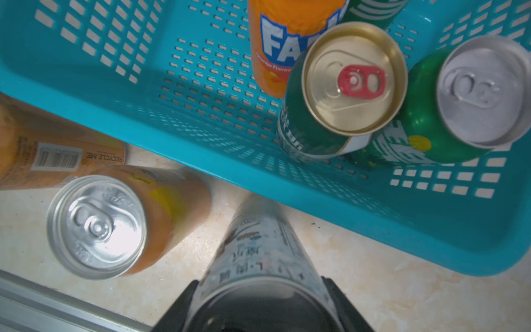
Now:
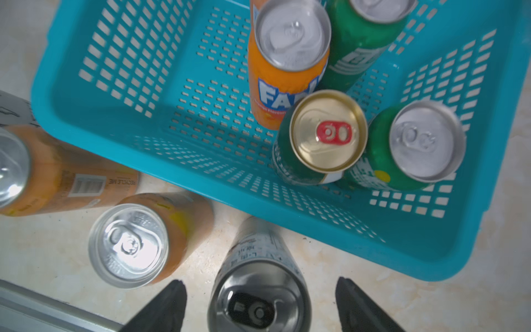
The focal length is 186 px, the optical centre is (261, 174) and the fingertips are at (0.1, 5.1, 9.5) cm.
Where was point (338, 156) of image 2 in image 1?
[366, 113]
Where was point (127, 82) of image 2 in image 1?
[102, 35]
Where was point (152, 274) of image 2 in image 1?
[128, 263]
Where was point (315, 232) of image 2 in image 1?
[329, 213]
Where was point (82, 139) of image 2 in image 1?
[39, 97]
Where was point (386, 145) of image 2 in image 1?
[431, 99]
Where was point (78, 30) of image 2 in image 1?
out of view
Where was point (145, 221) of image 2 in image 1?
[118, 198]
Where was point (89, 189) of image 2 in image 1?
[59, 162]
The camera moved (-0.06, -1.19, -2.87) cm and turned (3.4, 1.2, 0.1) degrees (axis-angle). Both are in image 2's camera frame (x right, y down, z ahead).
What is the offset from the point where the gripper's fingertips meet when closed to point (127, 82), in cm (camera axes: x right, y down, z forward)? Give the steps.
In image 1: (102, 35)
Lens distortion: small
Without the rotation = (102, 35) rotated by (-3.4, -1.2, -0.1) degrees = (102, 49)
Parallax in y = 49 - 82 = -33 px
Pixels from centre = 49 - 174 = -125 px
Depth = (focal length * move down - pixels from centre * move ahead) / parallax = (186 * (-1.19) - (-125) * (-2.87)) / (-33) = (-221.34 - 358.75) / (-33) = -580.09 / (-33) = 17.6 cm
Right of the camera: about -12.8 cm
Down from the camera: about -8.1 cm
Offset = (right, down, depth) - fingertips = (-12.8, -8.1, 17.6) - (0.1, 5.1, 9.5) = (-12.9, -13.2, 8.1) cm
Between the fingers? no
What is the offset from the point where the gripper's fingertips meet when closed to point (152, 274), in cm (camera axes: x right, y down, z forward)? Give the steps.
In image 1: (128, 263)
Lens distortion: small
Without the rotation = (128, 263) rotated by (-3.4, -1.2, -0.1) degrees = (118, 279)
Parallax in x = 118 - 152 = -34 px
Pixels from centre = 118 - 261 = -143 px
Depth = (focal length * move right - pixels from centre * move ahead) / parallax = (186 * (-0.06) - (-143) * (-2.87)) / (-34) = (-11.16 - 410.41) / (-34) = -421.57 / (-34) = 12.4 cm
Right of the camera: about -7.3 cm
Down from the camera: about 6.2 cm
Offset = (right, down, depth) - fingertips = (-7.3, 6.2, 12.4) - (0.1, 5.1, 9.5) = (-7.4, 1.1, 2.9) cm
Between the fingers? no
